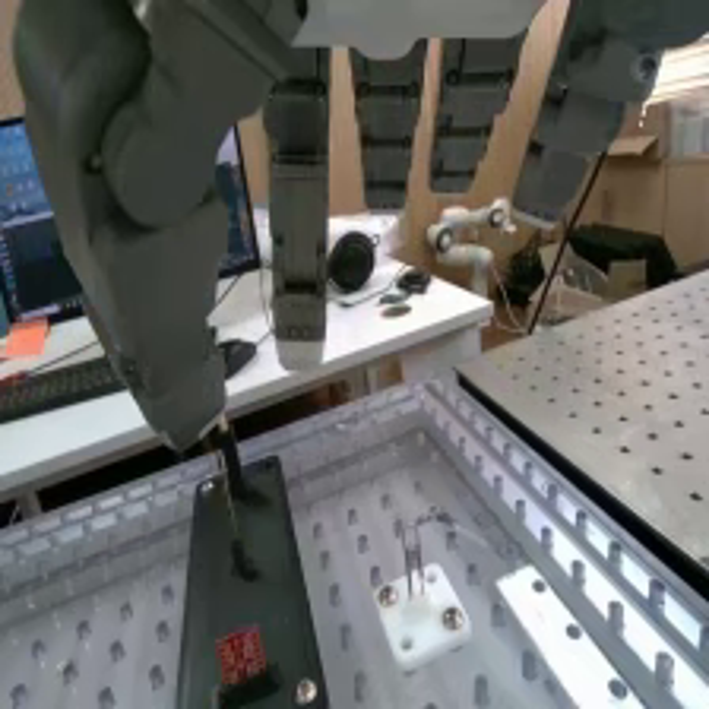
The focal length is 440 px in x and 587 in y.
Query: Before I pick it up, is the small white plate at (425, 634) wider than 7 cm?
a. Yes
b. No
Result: b.
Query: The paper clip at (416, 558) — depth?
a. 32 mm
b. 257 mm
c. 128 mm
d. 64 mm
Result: b.
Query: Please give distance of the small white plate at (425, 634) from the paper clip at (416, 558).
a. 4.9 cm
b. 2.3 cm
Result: a.
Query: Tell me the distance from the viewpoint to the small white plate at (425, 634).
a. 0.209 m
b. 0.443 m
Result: a.
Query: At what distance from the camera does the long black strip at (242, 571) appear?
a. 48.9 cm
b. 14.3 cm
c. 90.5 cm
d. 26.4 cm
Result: d.
